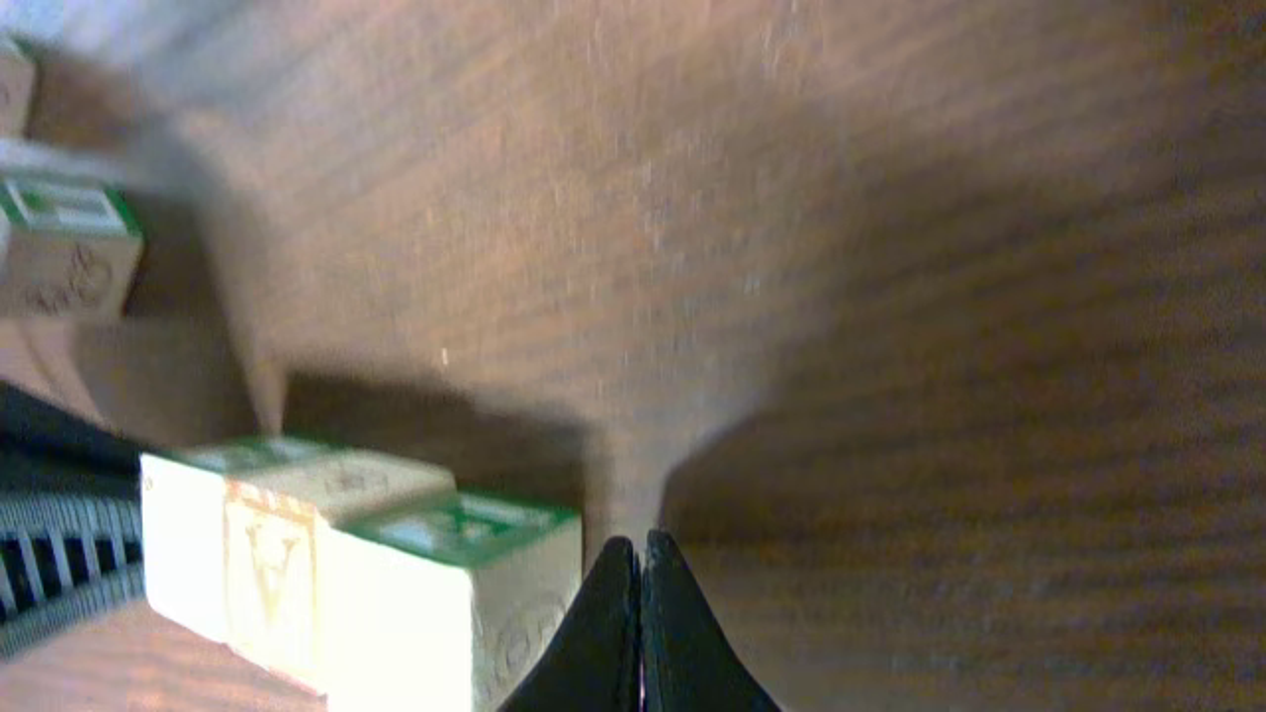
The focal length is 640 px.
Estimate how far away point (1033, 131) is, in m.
0.075
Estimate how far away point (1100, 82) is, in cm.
7.2
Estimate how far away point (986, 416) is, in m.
0.079
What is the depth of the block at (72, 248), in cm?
18.5
